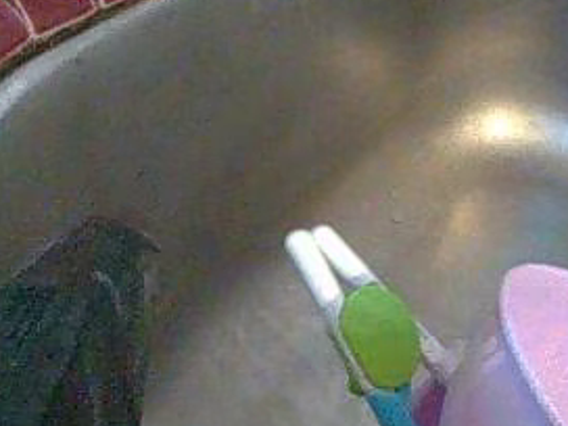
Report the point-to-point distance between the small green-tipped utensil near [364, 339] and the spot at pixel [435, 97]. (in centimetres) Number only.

15.5

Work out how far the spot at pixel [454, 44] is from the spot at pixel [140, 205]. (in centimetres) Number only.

16.5

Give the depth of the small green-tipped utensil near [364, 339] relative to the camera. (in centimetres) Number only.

21.4

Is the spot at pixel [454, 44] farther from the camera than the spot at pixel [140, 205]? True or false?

true

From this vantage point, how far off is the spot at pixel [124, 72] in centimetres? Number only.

20.7

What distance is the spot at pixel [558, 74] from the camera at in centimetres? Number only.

35.0

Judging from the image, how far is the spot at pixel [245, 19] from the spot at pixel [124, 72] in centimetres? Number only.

4.7

